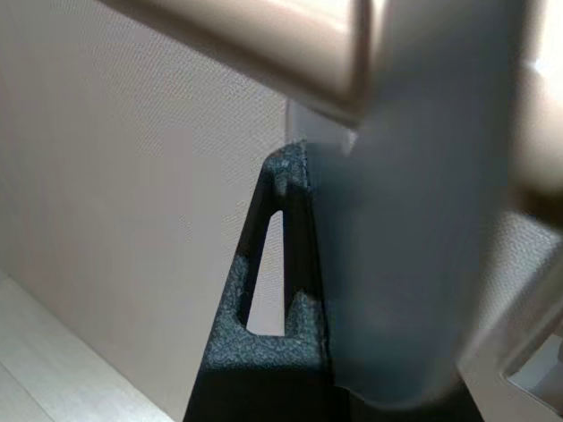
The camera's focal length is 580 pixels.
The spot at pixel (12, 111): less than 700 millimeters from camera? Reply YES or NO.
YES
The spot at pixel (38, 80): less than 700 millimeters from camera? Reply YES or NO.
YES
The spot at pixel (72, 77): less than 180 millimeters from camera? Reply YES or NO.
NO
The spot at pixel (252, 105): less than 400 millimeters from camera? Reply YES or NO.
YES
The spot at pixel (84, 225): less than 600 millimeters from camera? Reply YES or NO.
YES
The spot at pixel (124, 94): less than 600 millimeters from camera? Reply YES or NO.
YES
